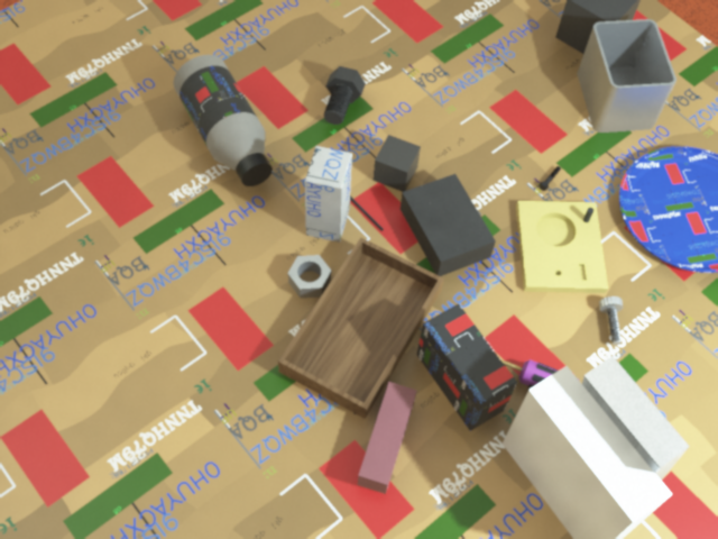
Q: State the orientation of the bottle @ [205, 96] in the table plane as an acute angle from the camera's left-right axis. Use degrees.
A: 62
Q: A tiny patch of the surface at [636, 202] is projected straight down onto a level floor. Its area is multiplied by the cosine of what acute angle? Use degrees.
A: 1
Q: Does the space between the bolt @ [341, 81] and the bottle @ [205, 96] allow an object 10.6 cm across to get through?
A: No.
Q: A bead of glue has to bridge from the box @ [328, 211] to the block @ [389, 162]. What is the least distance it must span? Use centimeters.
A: 3.9
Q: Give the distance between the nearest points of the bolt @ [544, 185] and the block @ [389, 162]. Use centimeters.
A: 11.3
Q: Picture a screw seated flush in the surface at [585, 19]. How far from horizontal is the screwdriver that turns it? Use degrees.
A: 0
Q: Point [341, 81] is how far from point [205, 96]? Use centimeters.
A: 13.1
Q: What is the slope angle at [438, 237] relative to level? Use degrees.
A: 0
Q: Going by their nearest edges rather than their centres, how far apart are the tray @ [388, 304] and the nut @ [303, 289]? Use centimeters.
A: 0.5
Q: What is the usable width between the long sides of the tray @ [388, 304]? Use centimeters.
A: 7.4
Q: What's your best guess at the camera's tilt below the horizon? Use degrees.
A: 60
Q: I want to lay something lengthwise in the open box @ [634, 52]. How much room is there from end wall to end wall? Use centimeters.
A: 7.6
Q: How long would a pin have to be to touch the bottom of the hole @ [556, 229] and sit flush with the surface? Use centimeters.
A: 0.8
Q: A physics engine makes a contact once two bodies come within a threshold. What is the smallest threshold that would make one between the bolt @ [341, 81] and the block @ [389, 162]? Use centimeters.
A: 5.0
